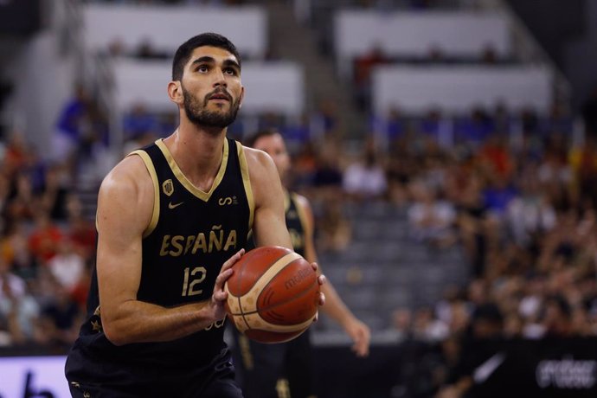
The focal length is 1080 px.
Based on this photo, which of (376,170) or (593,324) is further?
(376,170)

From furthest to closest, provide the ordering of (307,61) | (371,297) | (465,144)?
(307,61)
(465,144)
(371,297)

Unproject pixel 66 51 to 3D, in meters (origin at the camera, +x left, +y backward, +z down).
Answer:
(4.43, -20.61, -2.81)

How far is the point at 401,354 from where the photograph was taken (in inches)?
444

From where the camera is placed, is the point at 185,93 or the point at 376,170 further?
the point at 376,170

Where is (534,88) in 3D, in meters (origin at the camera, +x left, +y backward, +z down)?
(-5.18, -23.73, -2.42)

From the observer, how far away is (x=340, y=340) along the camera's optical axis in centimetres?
1197

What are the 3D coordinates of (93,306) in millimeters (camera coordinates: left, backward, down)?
(968, -5090, 507)

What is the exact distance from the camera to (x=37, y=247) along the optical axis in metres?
14.2

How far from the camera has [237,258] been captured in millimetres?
4527

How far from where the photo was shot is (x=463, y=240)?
56.9 ft

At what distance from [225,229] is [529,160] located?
16.0 meters

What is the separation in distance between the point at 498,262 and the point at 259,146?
8.91 metres

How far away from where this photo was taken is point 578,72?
25.0 meters

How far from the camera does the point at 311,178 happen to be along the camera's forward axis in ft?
59.1

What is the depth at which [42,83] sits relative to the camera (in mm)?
20672

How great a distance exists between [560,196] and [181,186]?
47.1 ft

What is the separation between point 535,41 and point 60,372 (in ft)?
64.9

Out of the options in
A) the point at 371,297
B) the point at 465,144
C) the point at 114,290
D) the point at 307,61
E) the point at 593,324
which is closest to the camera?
the point at 114,290

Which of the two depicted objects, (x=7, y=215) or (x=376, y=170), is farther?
(x=376, y=170)

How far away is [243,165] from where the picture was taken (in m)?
5.16

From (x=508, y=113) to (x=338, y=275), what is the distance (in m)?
7.69

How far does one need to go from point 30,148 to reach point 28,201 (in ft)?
10.4
